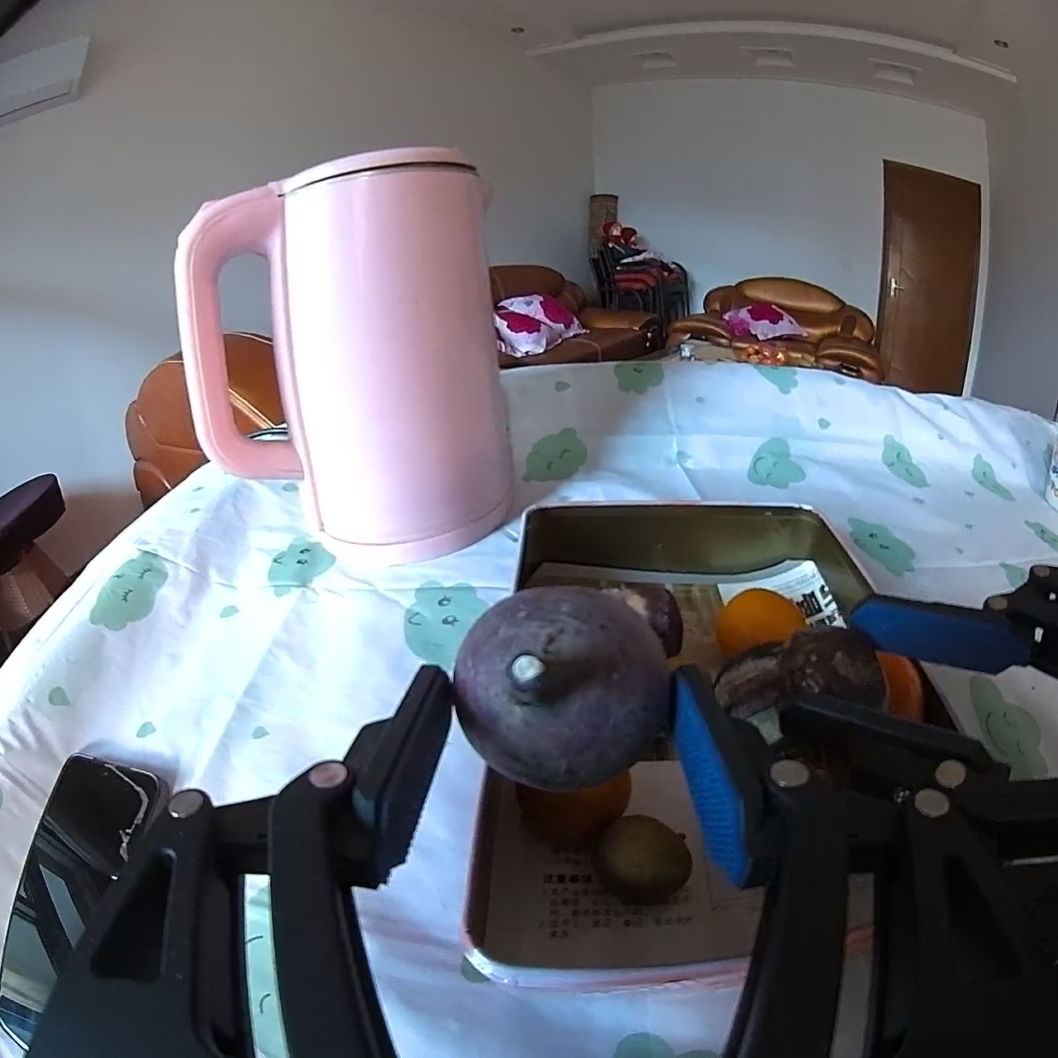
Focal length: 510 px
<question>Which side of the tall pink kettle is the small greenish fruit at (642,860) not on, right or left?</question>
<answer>left</answer>
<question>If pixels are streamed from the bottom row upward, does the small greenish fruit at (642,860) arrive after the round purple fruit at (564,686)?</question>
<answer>no</answer>
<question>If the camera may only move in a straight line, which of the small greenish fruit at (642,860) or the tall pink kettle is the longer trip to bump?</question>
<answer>the tall pink kettle</answer>
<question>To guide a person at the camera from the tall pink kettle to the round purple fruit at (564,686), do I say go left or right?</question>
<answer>right</answer>
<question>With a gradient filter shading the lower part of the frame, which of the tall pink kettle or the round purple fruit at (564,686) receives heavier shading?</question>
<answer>the round purple fruit</answer>
